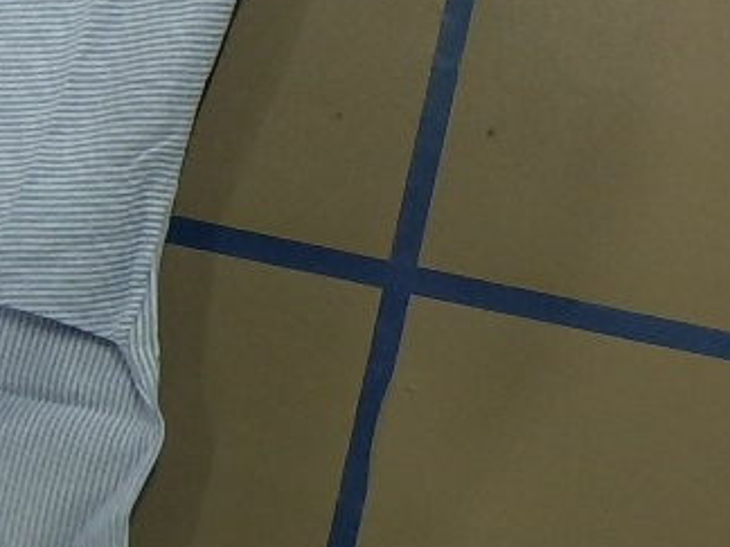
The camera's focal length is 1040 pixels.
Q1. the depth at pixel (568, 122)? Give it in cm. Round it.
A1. Pixel (568, 122) sits 37 centimeters from the camera.

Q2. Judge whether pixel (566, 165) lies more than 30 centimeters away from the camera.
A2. yes

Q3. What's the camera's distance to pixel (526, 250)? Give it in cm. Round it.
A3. Along the camera's viewing axis, pixel (526, 250) is 37 centimeters out.

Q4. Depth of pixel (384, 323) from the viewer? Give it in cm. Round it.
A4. The camera sees pixel (384, 323) at a depth of 37 centimeters.

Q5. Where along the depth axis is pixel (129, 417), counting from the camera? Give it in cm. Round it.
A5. The z-distance from the camera to pixel (129, 417) is 36 centimeters.

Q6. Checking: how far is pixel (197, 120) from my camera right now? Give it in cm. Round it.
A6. The distance between the lens and pixel (197, 120) is 37 centimeters.

